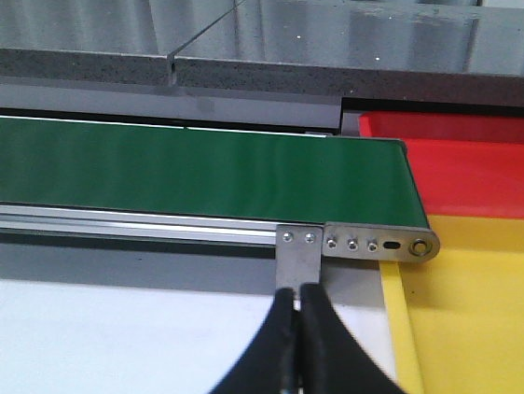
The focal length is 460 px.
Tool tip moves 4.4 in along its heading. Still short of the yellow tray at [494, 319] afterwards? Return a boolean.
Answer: True
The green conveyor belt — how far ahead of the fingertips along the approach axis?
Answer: ~10.6 in
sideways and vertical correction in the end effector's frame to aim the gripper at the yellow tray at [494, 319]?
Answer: Right 5.6 in, then down 5.2 in
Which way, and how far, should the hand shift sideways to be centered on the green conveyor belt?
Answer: Left 7.6 in
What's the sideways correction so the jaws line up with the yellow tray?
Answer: Right 5.6 in
